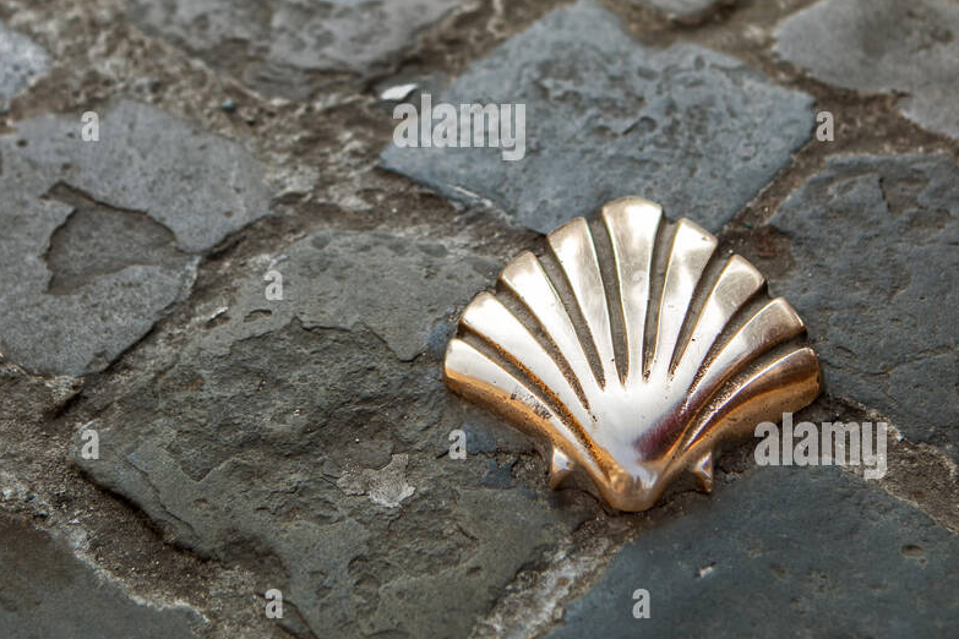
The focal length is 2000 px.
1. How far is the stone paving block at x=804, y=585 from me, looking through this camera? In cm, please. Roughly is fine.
Estimated at 53 centimetres.
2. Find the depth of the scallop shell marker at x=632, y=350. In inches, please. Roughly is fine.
The scallop shell marker at x=632, y=350 sits about 23 inches away.
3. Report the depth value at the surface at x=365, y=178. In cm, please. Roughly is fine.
Around 65 centimetres.
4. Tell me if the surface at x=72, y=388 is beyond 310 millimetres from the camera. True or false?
True
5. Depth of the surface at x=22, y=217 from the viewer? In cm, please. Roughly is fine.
About 65 centimetres.
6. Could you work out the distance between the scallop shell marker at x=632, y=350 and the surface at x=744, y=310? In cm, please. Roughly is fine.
Just about 4 centimetres.
